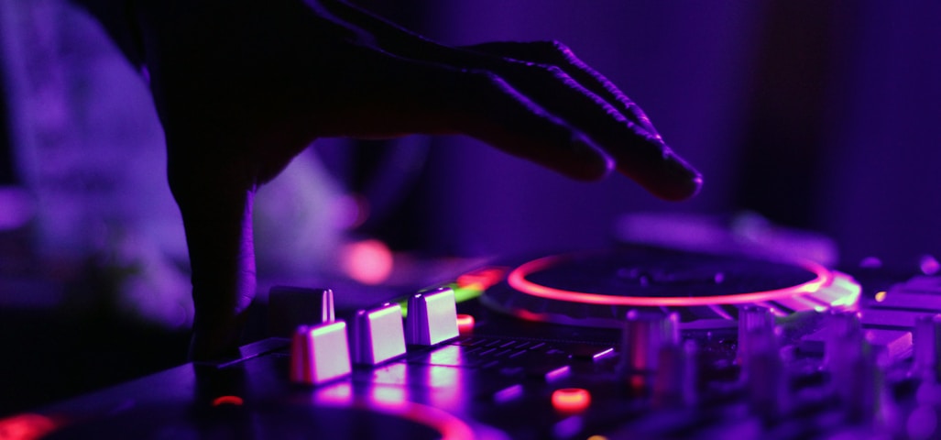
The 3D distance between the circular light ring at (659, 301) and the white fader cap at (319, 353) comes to 15.8 cm.
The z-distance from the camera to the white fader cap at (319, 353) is 44.3 cm.
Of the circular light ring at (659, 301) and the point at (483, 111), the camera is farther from the circular light ring at (659, 301).
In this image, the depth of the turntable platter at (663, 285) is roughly 57.5 cm.
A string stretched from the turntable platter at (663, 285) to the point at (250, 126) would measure 18.2 cm.
